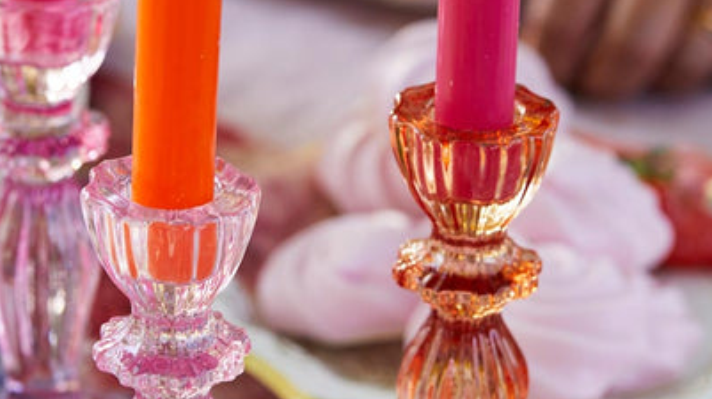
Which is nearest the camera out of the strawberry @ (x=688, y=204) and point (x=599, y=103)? The closer one is the strawberry @ (x=688, y=204).
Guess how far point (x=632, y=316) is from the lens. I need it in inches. Point (x=632, y=316) sits about 33.5 inches away.
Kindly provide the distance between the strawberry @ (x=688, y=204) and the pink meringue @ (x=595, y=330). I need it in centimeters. Somewhere around 13.1 centimeters.
